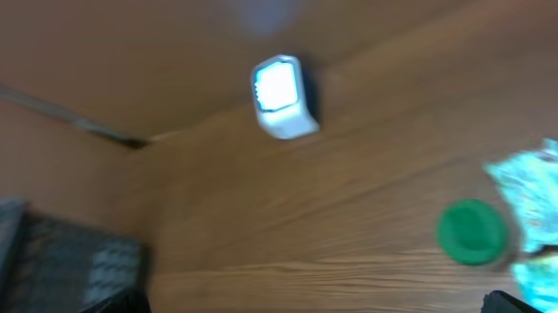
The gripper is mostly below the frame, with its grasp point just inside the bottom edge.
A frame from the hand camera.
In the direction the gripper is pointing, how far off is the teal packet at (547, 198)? 24.6 cm.
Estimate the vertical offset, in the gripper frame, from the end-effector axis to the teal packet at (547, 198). 9.1 cm down.
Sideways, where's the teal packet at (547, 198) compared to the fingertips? 23.8 cm right.
